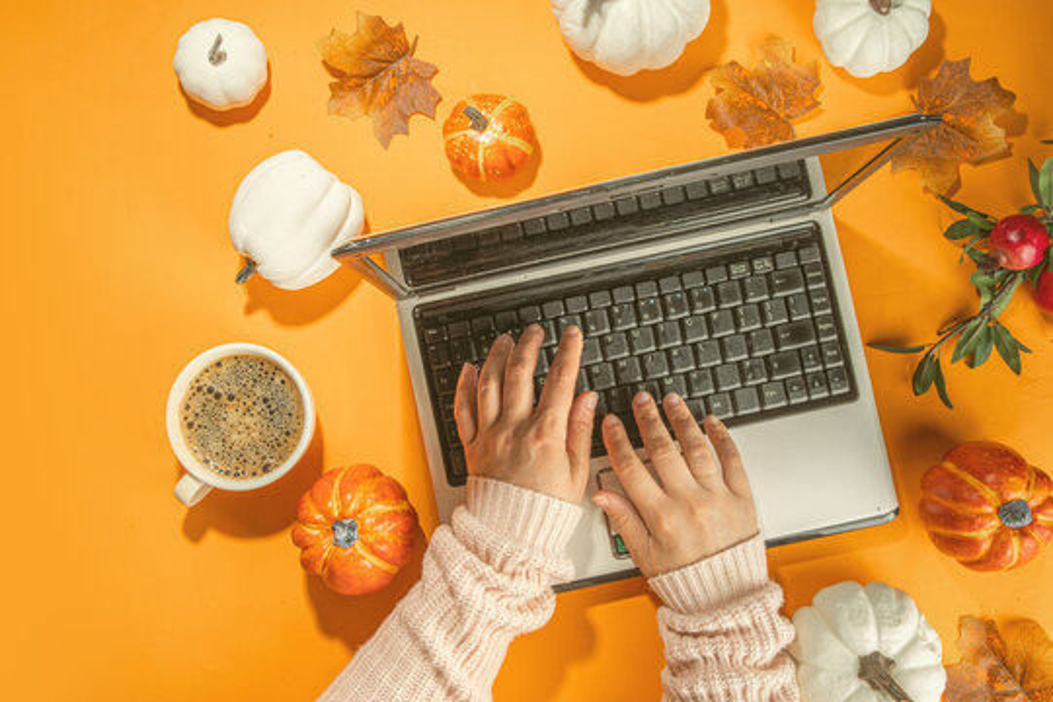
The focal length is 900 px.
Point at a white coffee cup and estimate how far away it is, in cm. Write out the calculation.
Location: (186, 455)
Edges: (182, 502), (275, 353)
Span in the image = sqrt((275 - 182)^2 + (502 - 353)^2) = 176 px
Real span: about 12.2 cm
Distance = focal length * real span / span in the image = 900 * 12.2 / 176 = 62.4 cm
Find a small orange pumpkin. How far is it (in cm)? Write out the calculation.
Location: (987, 506)
Edges: (927, 470), (1048, 541)
Span in the image = sqrt((1048 - 927)^2 + (541 - 470)^2) = 140 px
Real span: about 9.6 cm
Distance = focal length * real span / span in the image = 900 * 9.6 / 140 = 61.7 cm
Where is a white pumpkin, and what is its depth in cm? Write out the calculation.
Location: (293, 221)
Edges: (266, 277), (320, 164)
Span in the image = sqrt((320 - 266)^2 + (277 - 164)^2) = 125 px
Real span: about 8.9 cm
Distance = focal length * real span / span in the image = 900 * 8.9 / 125 = 64.1 cm
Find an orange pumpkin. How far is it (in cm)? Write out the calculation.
Location: (355, 529)
Edges: (350, 593), (359, 465)
Span in the image = sqrt((359 - 350)^2 + (593 - 465)^2) = 128 px
Real span: about 9.1 cm
Distance = focal length * real span / span in the image = 900 * 9.1 / 128 = 64.0 cm
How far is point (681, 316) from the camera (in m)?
0.609
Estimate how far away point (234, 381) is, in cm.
64.4
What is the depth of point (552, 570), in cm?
58.3
